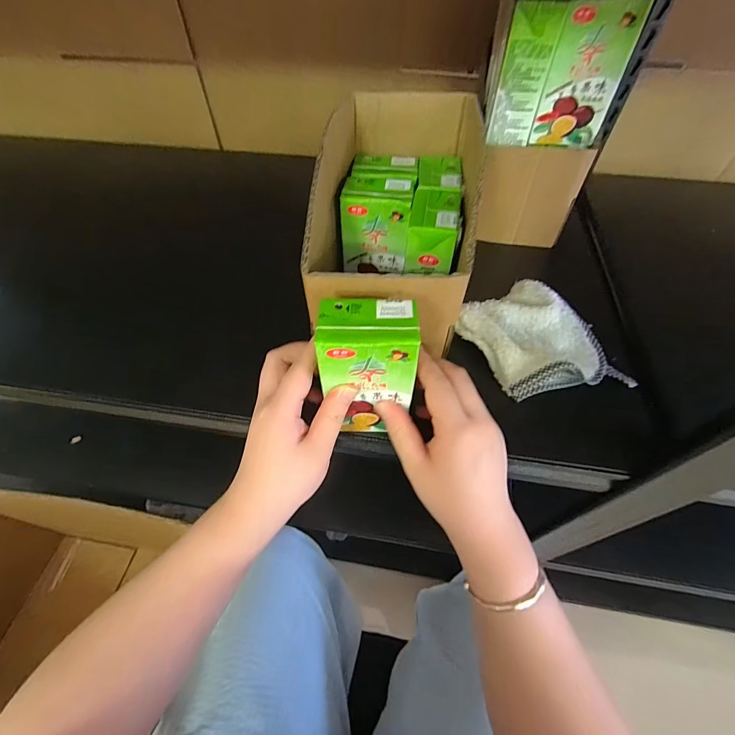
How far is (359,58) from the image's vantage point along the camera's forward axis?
21.02 inches

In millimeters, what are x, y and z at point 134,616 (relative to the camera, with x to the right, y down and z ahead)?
(-148, 158, 227)

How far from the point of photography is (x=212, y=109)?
1.964ft

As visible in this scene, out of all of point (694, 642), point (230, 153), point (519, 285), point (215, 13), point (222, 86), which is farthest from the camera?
point (694, 642)

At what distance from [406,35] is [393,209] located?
377 mm

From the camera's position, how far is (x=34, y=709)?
204 mm

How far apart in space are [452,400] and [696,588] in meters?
1.15

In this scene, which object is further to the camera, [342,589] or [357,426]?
[342,589]

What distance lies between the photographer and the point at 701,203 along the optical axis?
581 mm

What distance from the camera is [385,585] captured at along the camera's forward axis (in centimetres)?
151.0

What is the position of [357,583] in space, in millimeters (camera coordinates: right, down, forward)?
(-43, 916, 1508)

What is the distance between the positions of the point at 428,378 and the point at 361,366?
0.05 meters

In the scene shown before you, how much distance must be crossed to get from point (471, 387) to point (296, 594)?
0.40m

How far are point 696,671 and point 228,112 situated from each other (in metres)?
1.96

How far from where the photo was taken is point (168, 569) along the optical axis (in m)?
0.24

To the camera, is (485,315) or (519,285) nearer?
(485,315)

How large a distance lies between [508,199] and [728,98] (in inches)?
17.73

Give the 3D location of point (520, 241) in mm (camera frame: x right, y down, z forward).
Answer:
(189, -155, 438)

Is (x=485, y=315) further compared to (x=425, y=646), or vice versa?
(x=425, y=646)

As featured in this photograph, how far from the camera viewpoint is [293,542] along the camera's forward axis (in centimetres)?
54.9

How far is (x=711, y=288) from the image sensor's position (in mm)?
587

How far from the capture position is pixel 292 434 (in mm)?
230

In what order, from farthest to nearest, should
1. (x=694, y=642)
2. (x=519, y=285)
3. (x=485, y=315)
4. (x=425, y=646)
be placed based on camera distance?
(x=694, y=642) → (x=425, y=646) → (x=519, y=285) → (x=485, y=315)
